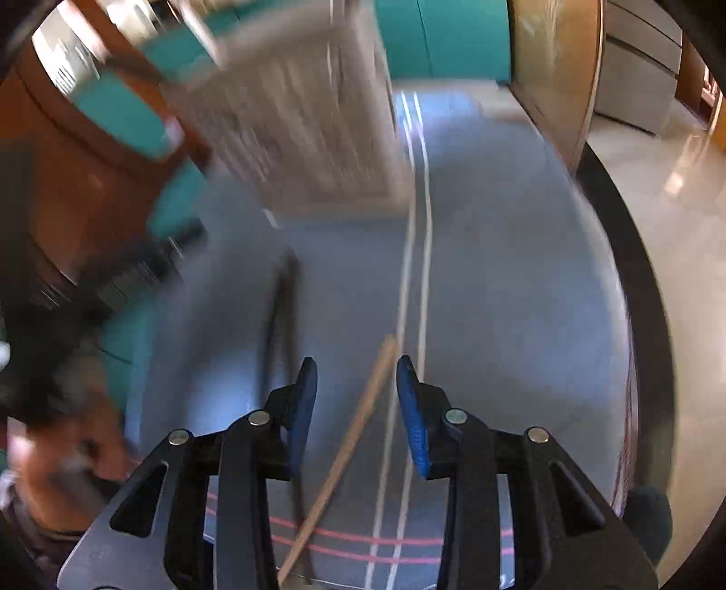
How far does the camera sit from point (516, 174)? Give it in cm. 18.6 cm.
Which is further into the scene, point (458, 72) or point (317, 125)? Point (458, 72).
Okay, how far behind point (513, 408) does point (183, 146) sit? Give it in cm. 11.3 cm.
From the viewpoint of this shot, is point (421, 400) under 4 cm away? No.
